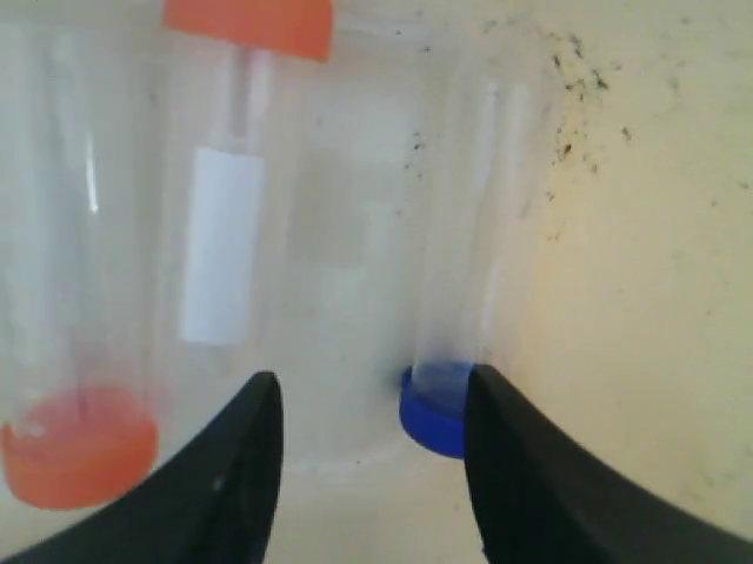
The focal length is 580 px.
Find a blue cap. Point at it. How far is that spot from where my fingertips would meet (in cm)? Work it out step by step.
Where the fingertips would meet: pixel (372, 410), depth: about 12.0 cm
Blue cap: pixel (433, 410), depth: about 15.8 cm
Ahead = object depth - fingertip depth = 15.8 - 12.0 = 3.8 cm
Right of the fingertips: about 1.7 cm
Down from the fingertips: about 1.0 cm
Total distance = sqrt(ahead^2 + right^2 + down^2) = sqrt(3.8^2 + 1.7^2 + 1.0^2) = 4.3 cm
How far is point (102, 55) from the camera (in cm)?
12.5
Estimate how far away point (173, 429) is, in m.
0.160
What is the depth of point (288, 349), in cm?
16.1
